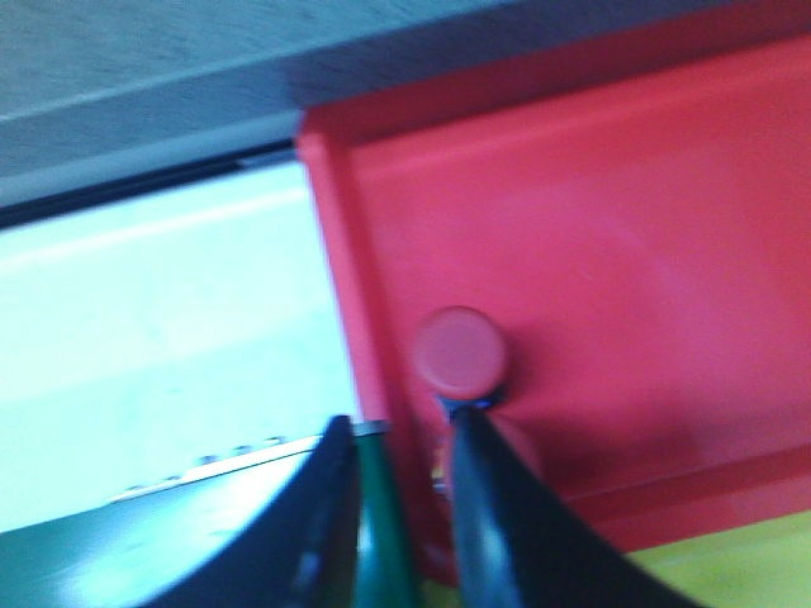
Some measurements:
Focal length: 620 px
Prompt: Please work out how wide the round red plastic button is. (in mm)
Response: about 38 millimeters

Prompt: camera to the round red plastic button distance pls
(in mm)
Response: about 241 millimeters

Prompt: Please determine how far apart the round red plastic button at column 461, row 350 and the red plastic tray at column 608, row 214 are. (in mm)
Response: about 144 millimeters

